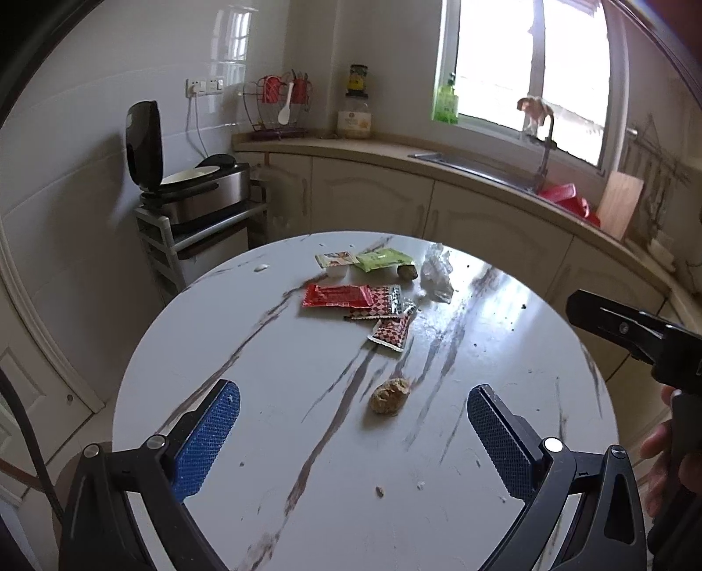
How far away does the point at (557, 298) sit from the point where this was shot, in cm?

about 73.9 cm

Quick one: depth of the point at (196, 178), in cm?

about 77.0 cm

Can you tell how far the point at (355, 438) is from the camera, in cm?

about 23.6 cm

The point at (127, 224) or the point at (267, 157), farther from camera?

the point at (267, 157)

